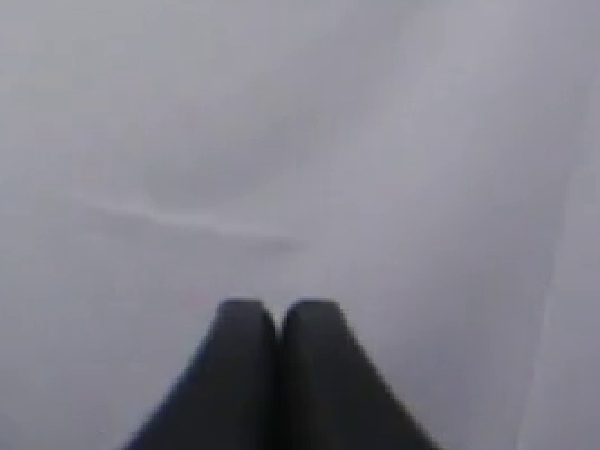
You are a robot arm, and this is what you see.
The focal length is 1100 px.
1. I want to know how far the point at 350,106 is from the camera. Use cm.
96.3 cm
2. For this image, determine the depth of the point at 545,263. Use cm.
97.8 cm
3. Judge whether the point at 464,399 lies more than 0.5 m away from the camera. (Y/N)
Y
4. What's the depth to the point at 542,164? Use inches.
37.3 in
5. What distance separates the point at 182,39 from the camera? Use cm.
95.6 cm
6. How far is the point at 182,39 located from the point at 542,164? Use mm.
328 mm
